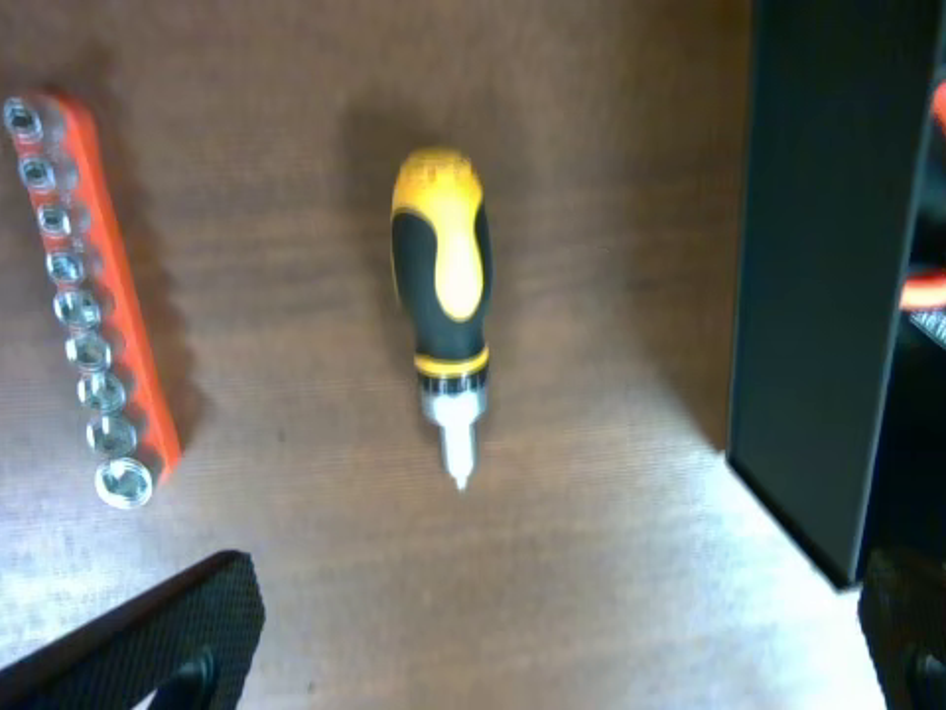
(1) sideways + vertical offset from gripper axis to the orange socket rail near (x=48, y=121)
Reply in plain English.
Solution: It's 5.4 inches to the left and 2.1 inches up in the gripper's frame.
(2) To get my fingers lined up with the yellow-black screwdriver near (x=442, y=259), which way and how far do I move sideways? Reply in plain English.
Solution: Maybe 1.4 inches to the left.
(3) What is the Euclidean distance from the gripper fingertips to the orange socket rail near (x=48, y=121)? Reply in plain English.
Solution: That's about 7.2 inches.
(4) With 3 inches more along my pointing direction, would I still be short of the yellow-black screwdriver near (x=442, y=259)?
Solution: yes
